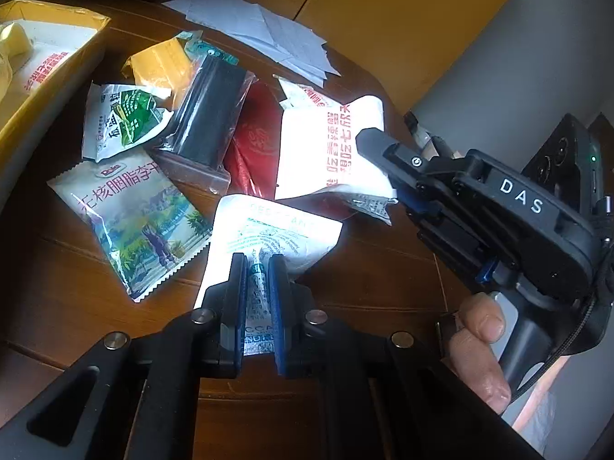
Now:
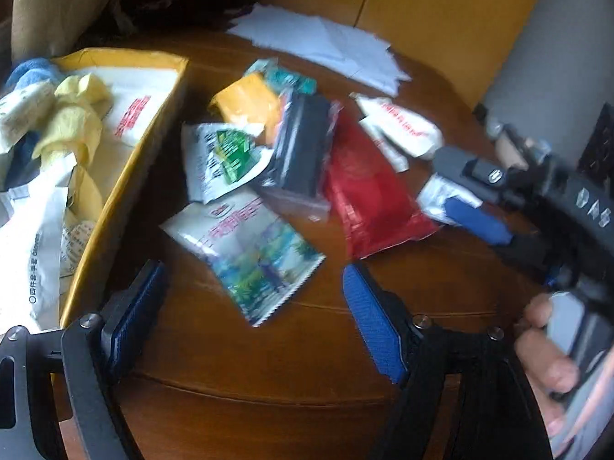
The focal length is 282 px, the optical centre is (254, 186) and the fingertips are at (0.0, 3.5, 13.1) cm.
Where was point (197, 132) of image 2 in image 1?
[104, 92]
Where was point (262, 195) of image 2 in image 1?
[158, 160]
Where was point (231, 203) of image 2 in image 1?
[123, 164]
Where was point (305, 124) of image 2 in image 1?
[214, 90]
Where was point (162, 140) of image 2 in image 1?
[68, 97]
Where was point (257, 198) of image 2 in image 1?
[152, 162]
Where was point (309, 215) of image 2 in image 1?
[208, 187]
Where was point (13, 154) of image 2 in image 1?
out of view
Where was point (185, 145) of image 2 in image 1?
[90, 103]
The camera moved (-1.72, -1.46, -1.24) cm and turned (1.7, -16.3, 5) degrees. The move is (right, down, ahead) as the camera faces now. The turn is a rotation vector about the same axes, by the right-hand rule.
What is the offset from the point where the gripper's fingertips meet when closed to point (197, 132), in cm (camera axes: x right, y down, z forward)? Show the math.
Match in image 1: (104, 92)
Lens distortion: too large to triangulate
Estimated depth ~ 22.9 cm
Right of the camera ~ -4.8 cm
Down from the camera ~ -4.5 cm
From the fingertips = (right, down, depth) - fingertips = (-4.8, -4.5, 22.9) - (0.0, 3.5, 13.1) = (-4.8, -8.0, 9.8) cm
Would the fingertips close on that exact spot? no
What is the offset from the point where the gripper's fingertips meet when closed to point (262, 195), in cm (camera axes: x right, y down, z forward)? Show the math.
Match in image 1: (158, 160)
Lens distortion: too large to triangulate
Estimated depth ~ 20.4 cm
Right of the camera = (x - centre x) * depth / focal length = (262 - 254) * 20.4 / 282 = 0.6 cm
Down from the camera = (y - centre y) * depth / focal length = (195 - 186) * 20.4 / 282 = 0.7 cm
From the fingertips = (right, down, depth) - fingertips = (0.6, 0.7, 20.4) - (0.0, 3.5, 13.1) = (0.6, -2.8, 7.3) cm
Would the fingertips close on that exact spot? no
